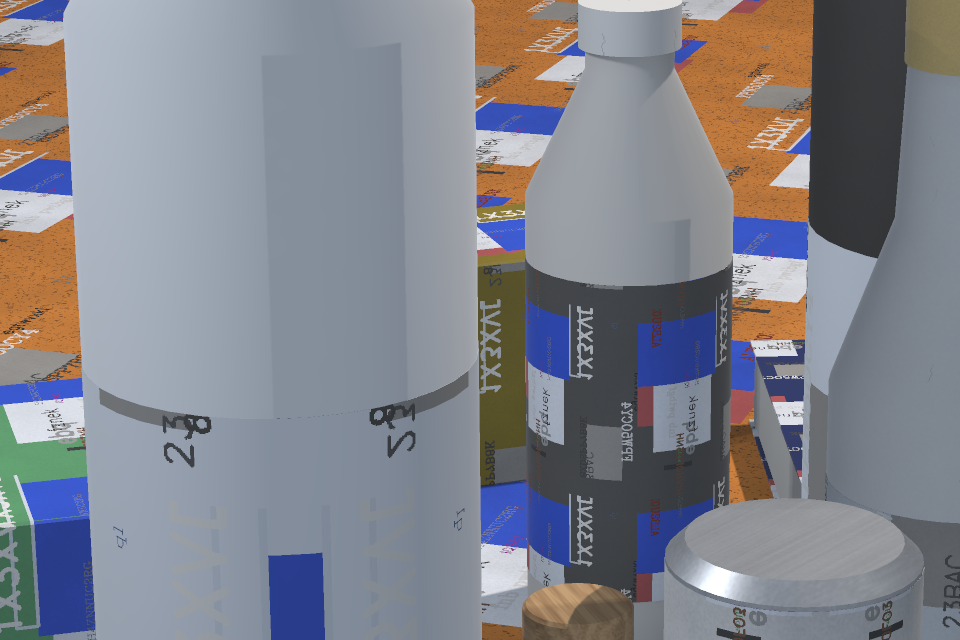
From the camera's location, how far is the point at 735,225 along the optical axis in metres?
1.317

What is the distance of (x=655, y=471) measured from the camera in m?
0.870

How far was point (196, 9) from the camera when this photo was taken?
60.2cm

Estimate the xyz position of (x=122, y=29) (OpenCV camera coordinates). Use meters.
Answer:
(-0.073, -0.059, 0.609)

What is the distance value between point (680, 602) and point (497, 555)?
35.4cm

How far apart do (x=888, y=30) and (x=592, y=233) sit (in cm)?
16.0

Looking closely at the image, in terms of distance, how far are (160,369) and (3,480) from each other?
0.210 m

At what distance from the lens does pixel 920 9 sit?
2.156 ft

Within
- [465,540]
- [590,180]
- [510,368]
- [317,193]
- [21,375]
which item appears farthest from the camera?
[21,375]

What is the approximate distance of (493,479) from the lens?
1.015m

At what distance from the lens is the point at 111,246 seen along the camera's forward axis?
626 mm

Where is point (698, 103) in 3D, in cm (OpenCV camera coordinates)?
(11.2, -11.1, 153.3)

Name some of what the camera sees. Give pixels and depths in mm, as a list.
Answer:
- bottle (626,317): 855 mm

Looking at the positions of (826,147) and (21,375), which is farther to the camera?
(21,375)

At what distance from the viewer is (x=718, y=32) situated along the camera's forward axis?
1693 mm

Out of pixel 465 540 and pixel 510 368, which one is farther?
pixel 510 368

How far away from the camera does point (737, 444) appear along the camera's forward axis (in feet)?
3.451

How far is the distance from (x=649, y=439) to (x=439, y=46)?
10.63 inches
